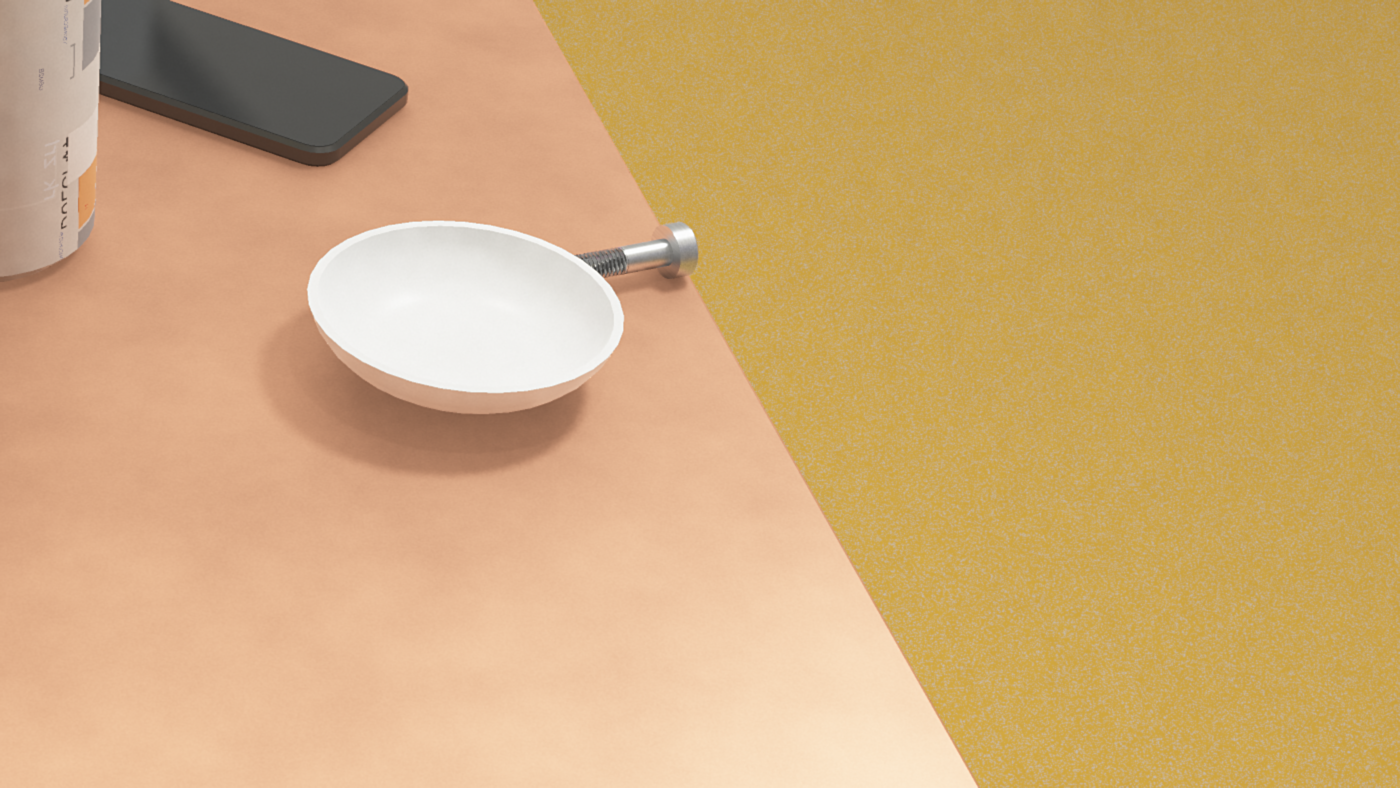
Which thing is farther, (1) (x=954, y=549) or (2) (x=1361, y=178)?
(2) (x=1361, y=178)

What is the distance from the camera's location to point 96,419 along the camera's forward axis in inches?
29.17

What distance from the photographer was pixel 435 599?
696 mm

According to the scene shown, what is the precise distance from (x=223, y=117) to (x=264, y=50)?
0.06 meters

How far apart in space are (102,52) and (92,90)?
0.14 metres

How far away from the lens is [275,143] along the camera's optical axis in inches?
34.85

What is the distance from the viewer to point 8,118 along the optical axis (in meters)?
0.76

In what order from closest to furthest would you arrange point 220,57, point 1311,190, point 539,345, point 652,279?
1. point 539,345
2. point 652,279
3. point 220,57
4. point 1311,190

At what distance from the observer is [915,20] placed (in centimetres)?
301.4

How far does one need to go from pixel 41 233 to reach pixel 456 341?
0.14 m

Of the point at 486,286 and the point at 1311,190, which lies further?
the point at 1311,190

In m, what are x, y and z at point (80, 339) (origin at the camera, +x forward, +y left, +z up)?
(0.774, 0.194, 0.017)

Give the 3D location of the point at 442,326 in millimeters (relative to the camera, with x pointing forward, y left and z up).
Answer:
(806, 84, 22)

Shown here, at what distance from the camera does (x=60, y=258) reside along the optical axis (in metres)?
0.80

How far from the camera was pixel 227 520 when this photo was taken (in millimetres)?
711

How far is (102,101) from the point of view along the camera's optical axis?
35.50 inches

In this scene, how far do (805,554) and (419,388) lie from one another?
12.6 cm
